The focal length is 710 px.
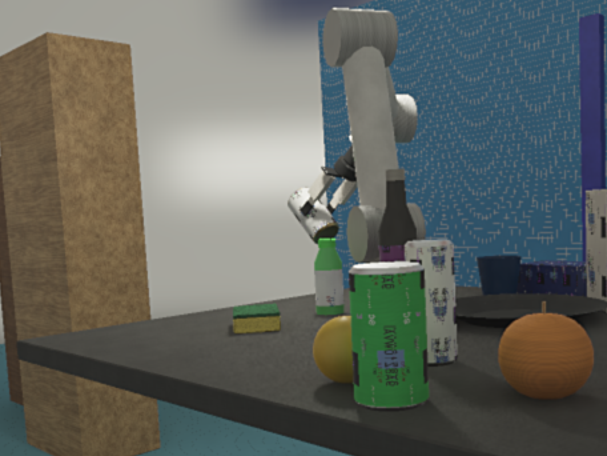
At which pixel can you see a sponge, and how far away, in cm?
(256,319), 103.1 cm

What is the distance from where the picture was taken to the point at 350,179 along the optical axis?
149.4 centimetres

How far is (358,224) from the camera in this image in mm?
1172

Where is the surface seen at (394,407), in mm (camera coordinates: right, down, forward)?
(77, 150, 582)

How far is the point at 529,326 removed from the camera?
0.583 meters

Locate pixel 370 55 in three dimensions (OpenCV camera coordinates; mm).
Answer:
(116, -291, 1221)

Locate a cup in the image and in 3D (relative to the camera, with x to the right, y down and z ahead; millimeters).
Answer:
(499, 274), at (332, 77, 1175)

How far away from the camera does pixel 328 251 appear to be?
1180mm

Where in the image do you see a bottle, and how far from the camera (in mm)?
[328,279], 1173 mm

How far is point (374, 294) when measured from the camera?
0.583 meters

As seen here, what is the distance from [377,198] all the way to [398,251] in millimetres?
134

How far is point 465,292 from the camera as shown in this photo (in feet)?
4.517

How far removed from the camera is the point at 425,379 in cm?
59.6

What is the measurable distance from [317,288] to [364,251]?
0.103 meters

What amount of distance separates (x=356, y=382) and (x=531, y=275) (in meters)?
0.699

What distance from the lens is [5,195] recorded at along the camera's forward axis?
250.2 cm
